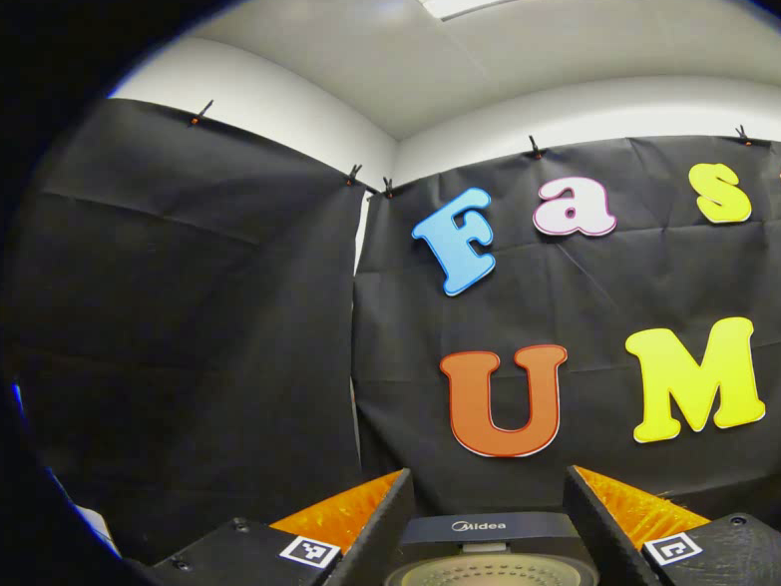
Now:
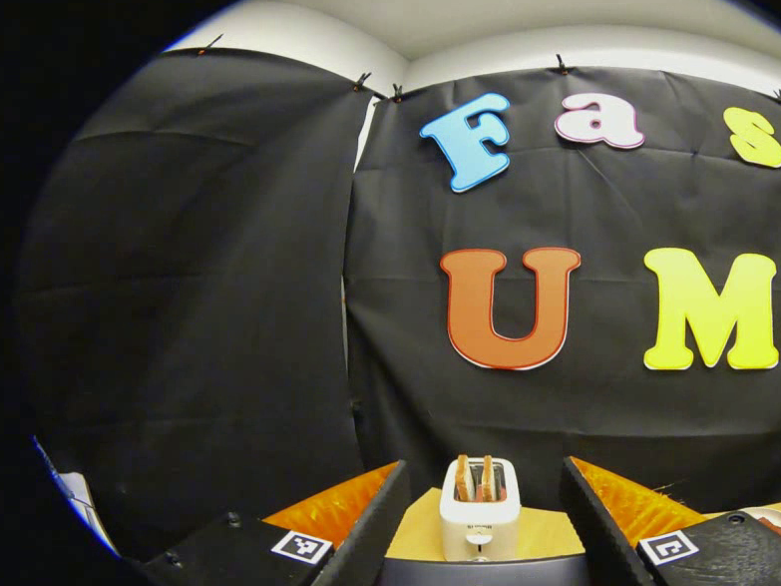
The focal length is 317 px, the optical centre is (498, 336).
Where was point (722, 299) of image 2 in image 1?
[703, 369]
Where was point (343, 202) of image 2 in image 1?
[347, 302]
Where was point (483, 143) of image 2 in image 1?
[470, 243]
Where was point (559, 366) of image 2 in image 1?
[555, 451]
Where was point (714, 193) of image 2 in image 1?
[686, 266]
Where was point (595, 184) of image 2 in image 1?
[574, 276]
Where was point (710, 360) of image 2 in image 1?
[697, 426]
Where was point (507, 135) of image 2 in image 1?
[491, 233]
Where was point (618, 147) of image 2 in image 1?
[593, 235]
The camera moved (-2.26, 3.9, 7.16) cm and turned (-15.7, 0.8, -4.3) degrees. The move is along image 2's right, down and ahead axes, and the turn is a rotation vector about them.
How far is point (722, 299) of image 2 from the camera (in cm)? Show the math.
In image 1: (703, 369)
Lens distortion: too large to triangulate
Estimated depth ≈ 56.8 cm
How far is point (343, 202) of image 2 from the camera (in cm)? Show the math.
In image 1: (347, 302)
Lens distortion: too large to triangulate
Estimated depth ≈ 69.2 cm
